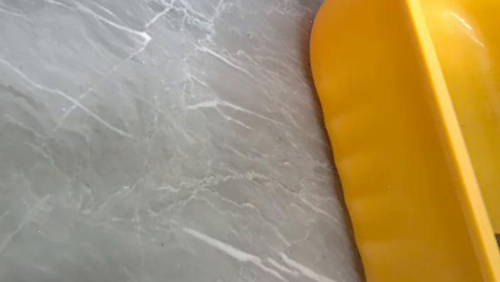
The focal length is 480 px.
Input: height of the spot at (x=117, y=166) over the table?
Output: Relative to the table, the height of the spot at (x=117, y=166) is 0 mm.
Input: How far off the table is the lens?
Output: The camera is 154 mm above the table.
